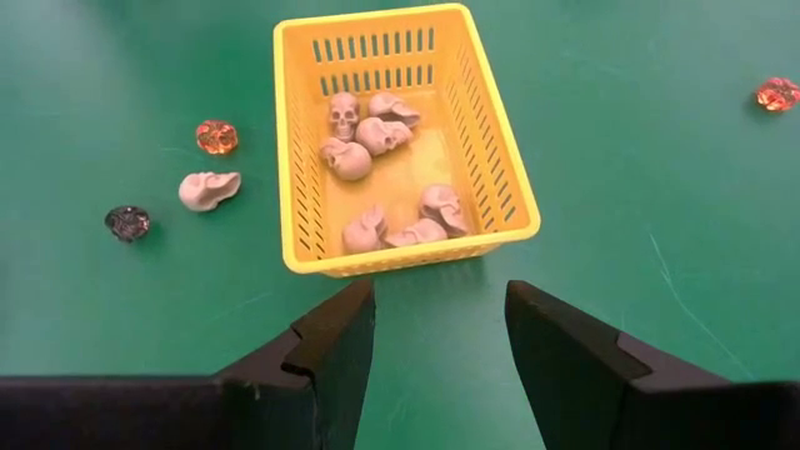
need to line the fingers up with the cream skull located at [208, 189], which way, left or right?
left
Along the direction of approach, how far does the orange pumpkin located at [215, 135] lie ahead of the tips?
15.9 centimetres
Must the end effector translate rightward to align with the orange pumpkin located at [215, 135]? Yes or no?
no
Say whether I should move up or down, in my camera's view, to point at the orange pumpkin located at [215, 135].
up
How far must I push the gripper forward so the fingertips line up with the cream skull located at [208, 189]?
12.9 centimetres
